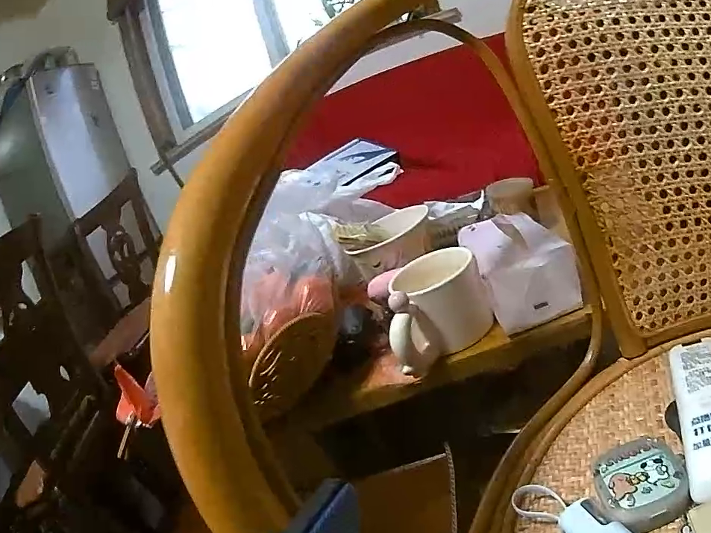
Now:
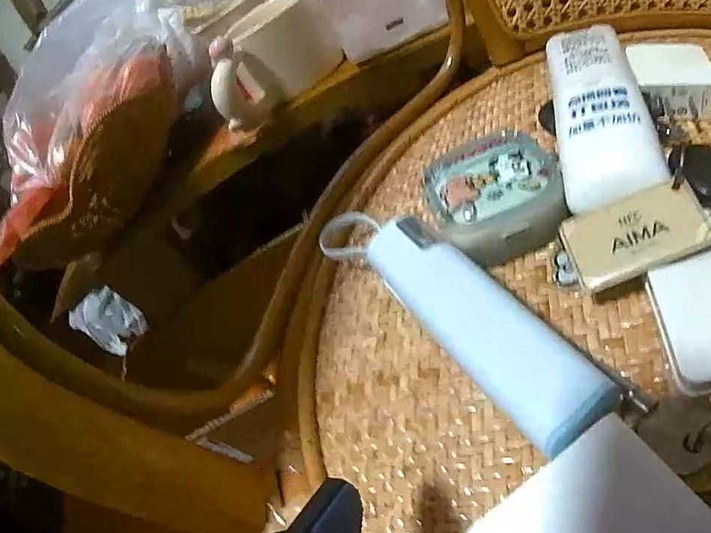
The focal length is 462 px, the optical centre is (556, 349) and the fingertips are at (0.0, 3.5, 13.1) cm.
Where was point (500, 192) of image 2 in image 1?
[650, 488]
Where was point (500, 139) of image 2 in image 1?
[645, 446]
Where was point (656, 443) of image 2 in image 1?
out of view
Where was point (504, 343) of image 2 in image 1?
out of view
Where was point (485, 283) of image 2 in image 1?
out of view
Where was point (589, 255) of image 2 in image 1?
[704, 530]
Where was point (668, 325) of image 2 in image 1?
out of view
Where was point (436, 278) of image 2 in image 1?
out of view
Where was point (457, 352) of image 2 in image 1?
out of view
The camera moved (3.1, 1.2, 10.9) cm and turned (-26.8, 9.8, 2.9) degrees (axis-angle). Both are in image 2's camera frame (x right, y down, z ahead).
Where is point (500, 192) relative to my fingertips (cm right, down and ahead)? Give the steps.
Match in image 1: (650, 488)
Lens distortion: too large to triangulate
Estimated depth ≈ 17.0 cm
Right of the camera ≈ -2.1 cm
Down from the camera ≈ -6.1 cm
From the fingertips = (right, down, depth) − fingertips = (-2.1, -6.1, 17.0) − (0.0, 3.5, 13.1) = (-2.1, -9.6, 3.9) cm
Between the fingers? no
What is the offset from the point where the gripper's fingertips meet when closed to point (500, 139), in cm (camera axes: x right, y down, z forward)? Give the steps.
Match in image 1: (645, 446)
Lens distortion: too large to triangulate
Estimated depth ≈ 18.6 cm
Right of the camera ≈ -2.4 cm
Down from the camera ≈ -9.2 cm
From the fingertips = (right, down, depth) − fingertips = (-2.4, -9.2, 18.6) − (0.0, 3.5, 13.1) = (-2.4, -12.7, 5.5) cm
Between the fingers? no
